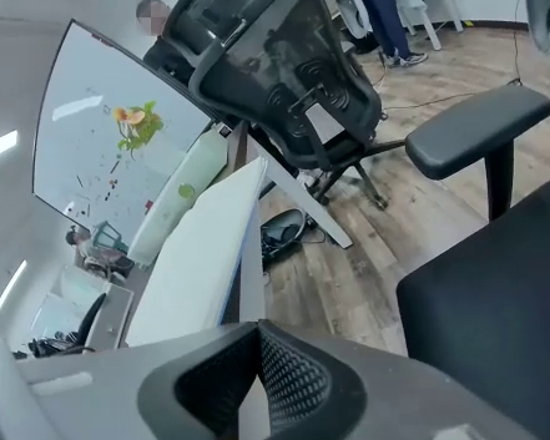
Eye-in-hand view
how far away is pixel [427, 206] from the camera in this shot
=> I'd say 732 millimetres.
Pixel [105, 160] to pixel [306, 233], how far?
=> That's roughly 1222 millimetres.
Now find how far pixel [121, 224] is from pixel [348, 254].
=> roughly 1389 millimetres
Along the viewing direction, how far away is pixel [371, 87]?
=> 633 millimetres, roughly.
How much is the distance from pixel [371, 87] to pixel [90, 187]?
=> The distance is about 1528 millimetres.
